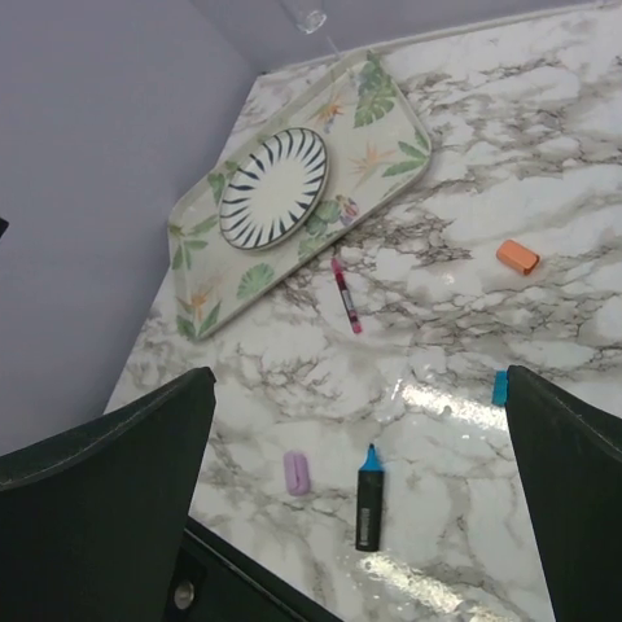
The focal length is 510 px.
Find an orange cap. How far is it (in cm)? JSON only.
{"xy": [511, 253], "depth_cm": 49.9}
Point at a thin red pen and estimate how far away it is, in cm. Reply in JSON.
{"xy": [336, 264], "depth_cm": 64.0}
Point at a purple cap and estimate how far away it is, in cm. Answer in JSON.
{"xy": [298, 482], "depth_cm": 53.7}
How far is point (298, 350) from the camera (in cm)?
62.5
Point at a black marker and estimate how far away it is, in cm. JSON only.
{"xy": [369, 476], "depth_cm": 49.1}
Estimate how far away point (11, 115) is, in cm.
67.9
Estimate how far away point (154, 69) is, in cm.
81.9
